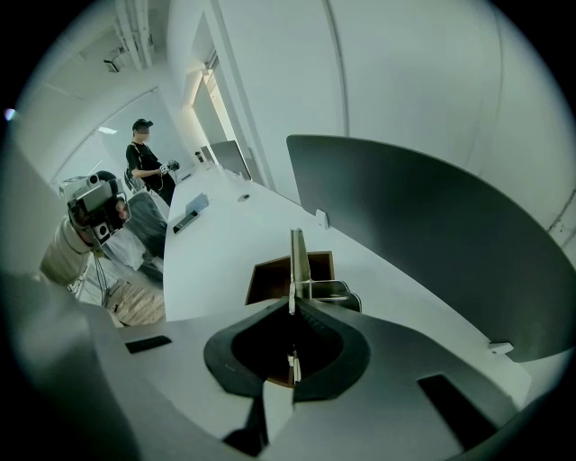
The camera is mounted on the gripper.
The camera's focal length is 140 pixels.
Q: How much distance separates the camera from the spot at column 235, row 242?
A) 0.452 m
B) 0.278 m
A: A
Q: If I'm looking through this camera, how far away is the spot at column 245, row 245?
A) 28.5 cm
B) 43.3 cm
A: B
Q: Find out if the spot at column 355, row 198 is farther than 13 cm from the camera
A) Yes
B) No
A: A
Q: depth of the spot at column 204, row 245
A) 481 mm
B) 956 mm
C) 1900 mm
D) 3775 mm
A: A
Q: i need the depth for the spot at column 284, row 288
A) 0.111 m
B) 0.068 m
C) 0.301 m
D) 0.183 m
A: C
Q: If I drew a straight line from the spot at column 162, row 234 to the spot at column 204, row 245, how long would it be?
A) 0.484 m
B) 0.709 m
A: A
